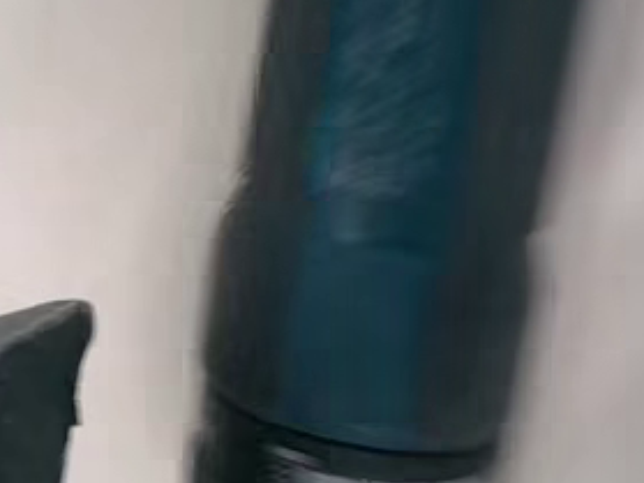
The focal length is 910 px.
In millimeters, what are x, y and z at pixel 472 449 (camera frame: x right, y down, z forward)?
(16, 22, 95)

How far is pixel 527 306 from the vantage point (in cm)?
9.5

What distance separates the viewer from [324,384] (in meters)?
0.092

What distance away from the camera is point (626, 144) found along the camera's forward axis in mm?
107

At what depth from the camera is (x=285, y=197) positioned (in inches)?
3.55

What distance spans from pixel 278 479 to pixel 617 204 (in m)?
0.050

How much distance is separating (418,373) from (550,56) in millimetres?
34

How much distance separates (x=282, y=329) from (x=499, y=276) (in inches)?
0.88

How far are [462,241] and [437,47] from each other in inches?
0.73

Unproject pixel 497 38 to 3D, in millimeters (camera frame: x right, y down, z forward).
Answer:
(16, -19, 85)

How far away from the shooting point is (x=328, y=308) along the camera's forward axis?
0.295 ft

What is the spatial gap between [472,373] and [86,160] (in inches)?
2.21

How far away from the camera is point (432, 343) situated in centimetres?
9.0

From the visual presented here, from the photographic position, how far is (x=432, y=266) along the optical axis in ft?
0.288

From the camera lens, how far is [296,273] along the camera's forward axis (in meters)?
0.091

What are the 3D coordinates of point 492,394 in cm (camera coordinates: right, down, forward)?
(1.8, 1.6, 9.4)

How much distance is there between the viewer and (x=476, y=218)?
8.8cm

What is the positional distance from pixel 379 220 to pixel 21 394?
0.037 m
